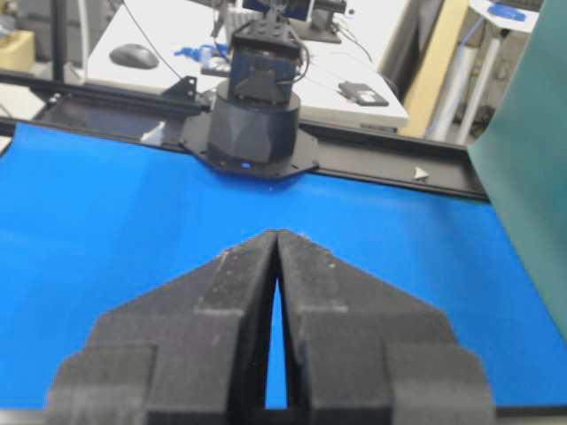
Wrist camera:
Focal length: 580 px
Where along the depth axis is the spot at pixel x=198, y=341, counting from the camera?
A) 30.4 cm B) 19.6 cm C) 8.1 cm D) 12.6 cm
C) 8.1 cm
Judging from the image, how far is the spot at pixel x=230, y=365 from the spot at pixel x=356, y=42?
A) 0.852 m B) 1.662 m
B) 1.662 m
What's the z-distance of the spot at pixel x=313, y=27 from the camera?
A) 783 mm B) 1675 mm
B) 1675 mm
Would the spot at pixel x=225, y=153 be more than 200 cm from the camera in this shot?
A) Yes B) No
B) No
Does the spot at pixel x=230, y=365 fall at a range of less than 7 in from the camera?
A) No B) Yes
B) Yes
